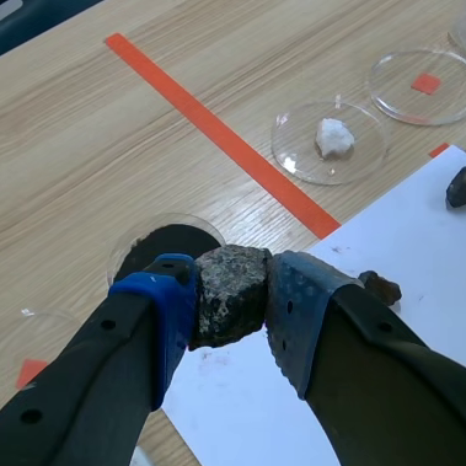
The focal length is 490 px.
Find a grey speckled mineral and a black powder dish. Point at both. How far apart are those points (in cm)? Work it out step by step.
Grey speckled mineral: at (228, 284), depth: about 13.8 cm
Black powder dish: at (161, 236), depth: about 35.7 cm
Offset in the image plane: about 4.4 cm
Depth offset = 35.7 - 13.8 = 21.9 cm
Straight-line distance = sqrt(offset in the image plane^2 + depth offset^2) = sqrt(4.4^2 + 21.9^2) = 22.3 cm
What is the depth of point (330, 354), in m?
0.113
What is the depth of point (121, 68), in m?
0.464
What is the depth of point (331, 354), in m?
0.112
